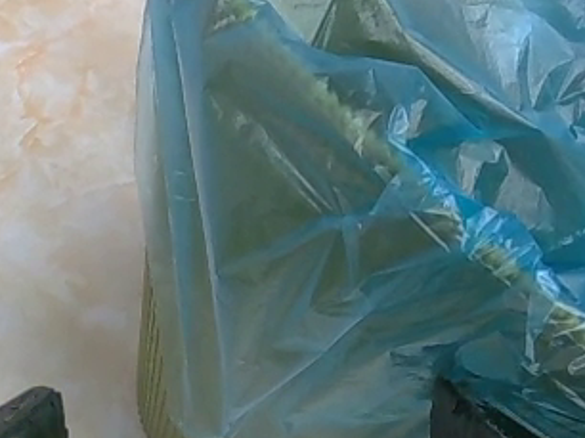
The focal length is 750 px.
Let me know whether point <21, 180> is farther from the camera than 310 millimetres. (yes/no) yes
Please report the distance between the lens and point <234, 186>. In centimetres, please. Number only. 14.6
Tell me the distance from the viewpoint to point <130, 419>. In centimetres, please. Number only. 38.2
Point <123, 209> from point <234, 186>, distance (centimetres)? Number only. 31.9
